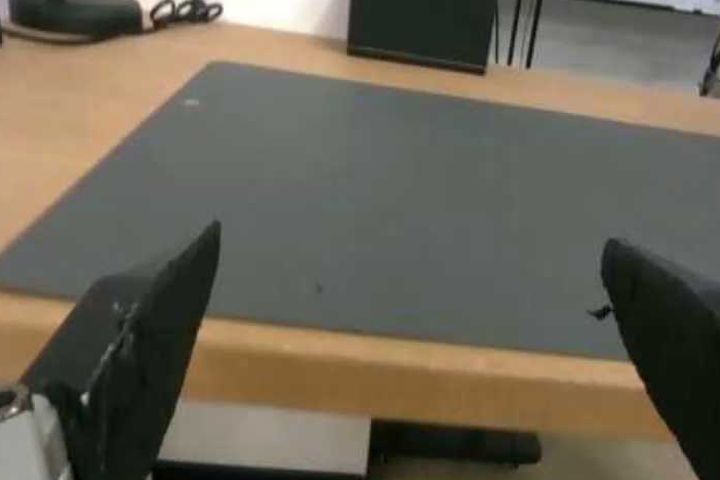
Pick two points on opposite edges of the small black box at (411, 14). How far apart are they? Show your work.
Actual size: about 20.1 cm
Opposite edges: (350, 5), (492, 27)
Apparent size = sqrt((492 - 350)^2 + (27 - 5)^2) = 144 px
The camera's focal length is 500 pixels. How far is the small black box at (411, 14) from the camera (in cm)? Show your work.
Depth = focal length * actual size / apparent size = 500 * 20.1 / 144 = 69.8 cm
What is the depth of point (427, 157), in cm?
40.6
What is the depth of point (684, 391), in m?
0.096
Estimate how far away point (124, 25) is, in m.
0.615
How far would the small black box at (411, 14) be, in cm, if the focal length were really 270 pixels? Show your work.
Depth = focal length * actual size / apparent size = 270 * 20.1 / 144 = 37.7 cm
